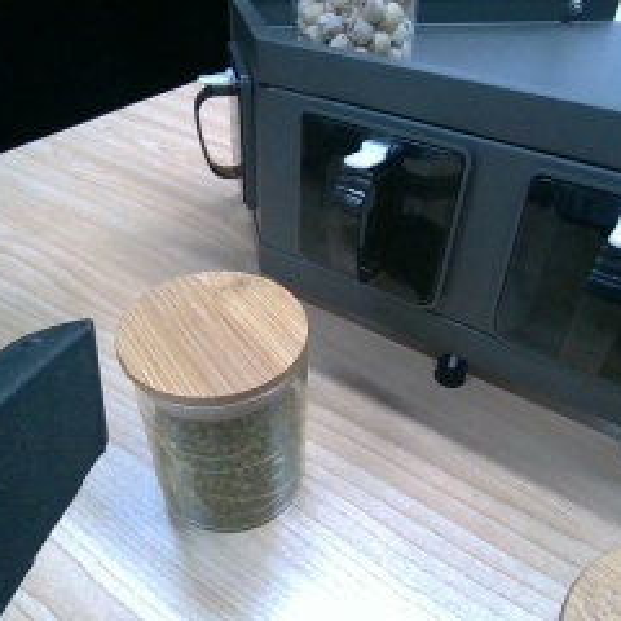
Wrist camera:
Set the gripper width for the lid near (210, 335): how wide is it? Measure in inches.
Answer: 2.6
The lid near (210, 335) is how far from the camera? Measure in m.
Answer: 0.195
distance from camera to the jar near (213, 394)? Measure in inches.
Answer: 6.9
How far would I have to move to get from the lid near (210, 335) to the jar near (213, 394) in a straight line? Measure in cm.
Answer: 2.7
